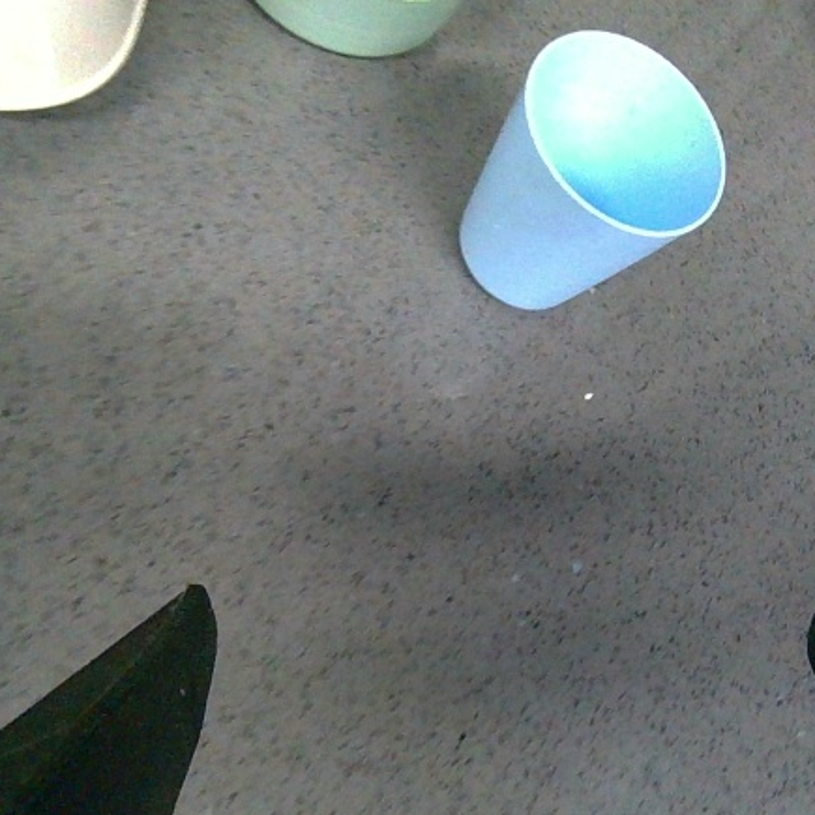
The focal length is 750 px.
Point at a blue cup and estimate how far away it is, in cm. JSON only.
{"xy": [604, 167], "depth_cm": 29.2}
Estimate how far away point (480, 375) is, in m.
0.296
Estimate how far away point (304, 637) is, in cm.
24.4
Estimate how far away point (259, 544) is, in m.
0.247
